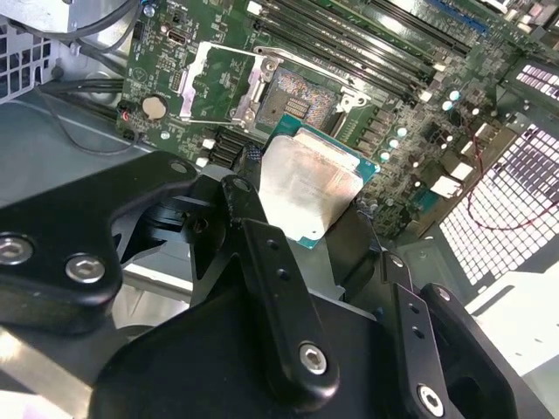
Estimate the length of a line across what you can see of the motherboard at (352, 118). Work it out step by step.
True span: about 32.6 cm
Edges: (126, 118), (497, 118)
Span in pixels = 497 - 126 = 371 px
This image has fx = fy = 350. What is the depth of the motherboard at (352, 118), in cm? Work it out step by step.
Depth = focal length * true span / span in pixels = 350 * 32.6 / 371 = 30.8 cm
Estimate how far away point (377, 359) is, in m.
0.077
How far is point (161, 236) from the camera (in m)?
0.105
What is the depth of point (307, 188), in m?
0.142
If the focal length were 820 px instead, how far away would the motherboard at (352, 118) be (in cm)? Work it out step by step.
Depth = focal length * true span / span in pixels = 820 * 32.6 / 371 = 72.1 cm
